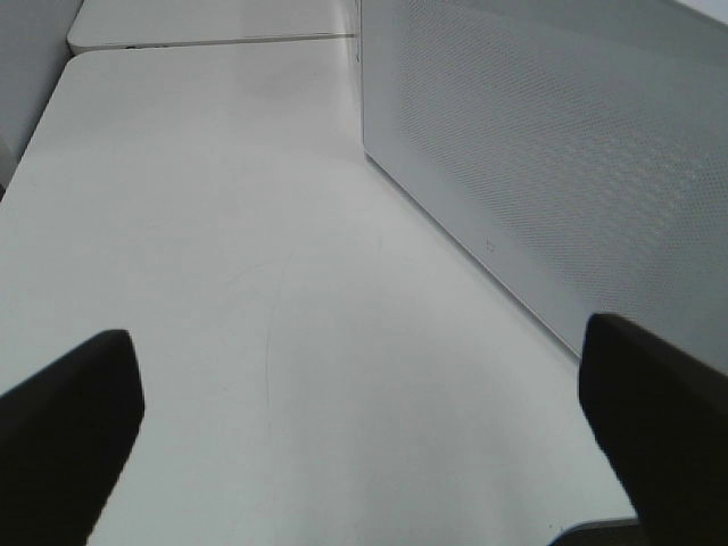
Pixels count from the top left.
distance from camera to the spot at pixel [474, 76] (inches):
14.5
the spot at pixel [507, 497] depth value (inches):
13.7
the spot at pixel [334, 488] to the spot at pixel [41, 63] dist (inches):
23.0
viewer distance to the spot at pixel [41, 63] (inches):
25.6
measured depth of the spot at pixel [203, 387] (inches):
15.8
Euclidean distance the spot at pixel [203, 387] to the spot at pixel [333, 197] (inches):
8.3
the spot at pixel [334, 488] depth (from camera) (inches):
13.9
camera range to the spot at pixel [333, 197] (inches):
20.7
